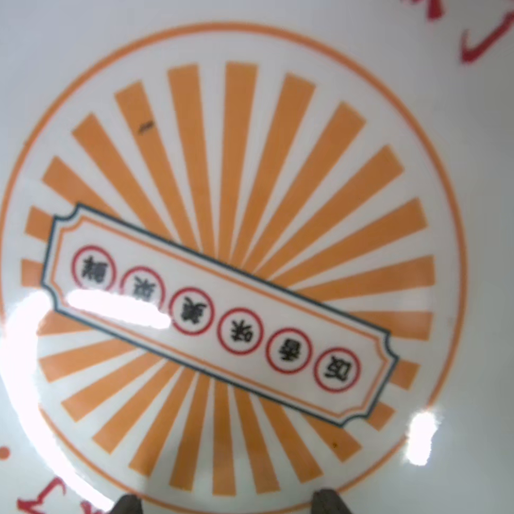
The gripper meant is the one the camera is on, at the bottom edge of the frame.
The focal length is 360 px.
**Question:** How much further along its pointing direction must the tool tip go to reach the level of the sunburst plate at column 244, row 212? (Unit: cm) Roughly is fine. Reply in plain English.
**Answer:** For the fingertips to be even with the sunburst plate at column 244, row 212, the arm must advance 3 centimetres.

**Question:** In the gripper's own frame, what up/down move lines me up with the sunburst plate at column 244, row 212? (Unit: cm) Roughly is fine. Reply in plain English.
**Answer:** For the arm to point straight at the sunburst plate at column 244, row 212, its up/down shift in the gripper's frame is 7 centimetres up.

